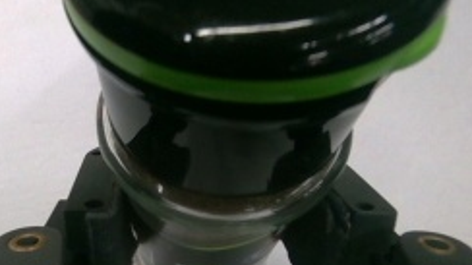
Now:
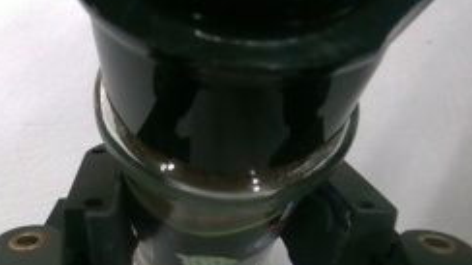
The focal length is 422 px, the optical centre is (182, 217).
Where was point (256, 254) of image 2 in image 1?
[253, 264]
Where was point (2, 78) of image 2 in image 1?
[10, 73]
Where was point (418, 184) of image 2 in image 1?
[417, 191]
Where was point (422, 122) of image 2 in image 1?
[424, 128]
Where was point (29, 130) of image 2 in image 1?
[37, 128]
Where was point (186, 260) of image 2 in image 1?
out of view
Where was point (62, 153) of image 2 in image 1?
[69, 152]
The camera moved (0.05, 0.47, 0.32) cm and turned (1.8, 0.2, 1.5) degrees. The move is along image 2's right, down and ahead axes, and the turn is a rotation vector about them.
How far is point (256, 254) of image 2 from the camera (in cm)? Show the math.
Match in image 1: (253, 264)
Lens distortion: small
Corrected for the turn = (253, 264) rotated by (-1.8, -0.2, -1.5) degrees = (253, 276)
Disparity in y = 276 - 254 = 22 px
Pixels from centre = 276 - 217 = 59 px
Depth = (focal length * move down - pixels from centre * move ahead) / disparity = (422 * 0.47 - 59 * 0.32) / 22 = (198.34 - 18.88) / 22 = 179.46 / 22 = 8.2 cm
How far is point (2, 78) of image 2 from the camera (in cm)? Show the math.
Match in image 1: (10, 73)
Lens distortion: small
Corrected for the turn = (10, 73) rotated by (-1.8, -0.2, -1.5) degrees = (6, 92)
Disparity in y = 92 - 78 = 14 px
Pixels from centre = 92 - 217 = -125 px
Depth = (focal length * move down - pixels from centre * move ahead) / disparity = (422 * 0.47 - (-125) * 0.32) / 14 = (198.34 - (-40)) / 14 = 238.34 / 14 = 17.0 cm
